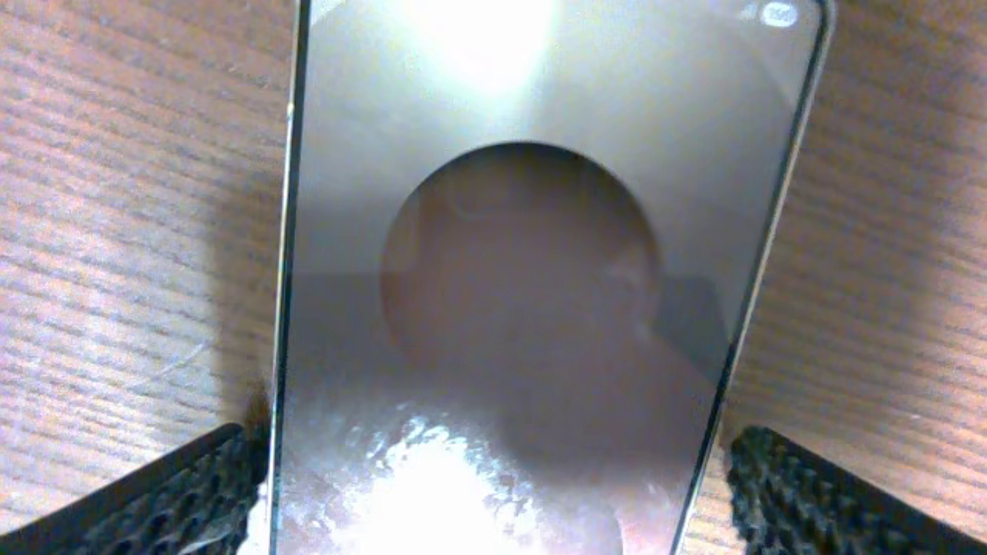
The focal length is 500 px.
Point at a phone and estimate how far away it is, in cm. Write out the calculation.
Position in the image: (543, 144)
Endpoints: (281, 274), (759, 278)
Span in pixels = √((759 − 281)² + (278 − 274)²) = 478 px
True span ≈ 8.6 cm
Distance from the camera = focal length × true span ÷ span in pixels = 500 × 8.6 ÷ 478 = 9.0 cm
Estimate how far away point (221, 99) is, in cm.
8.1
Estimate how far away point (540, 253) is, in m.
0.089
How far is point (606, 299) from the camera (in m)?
0.092
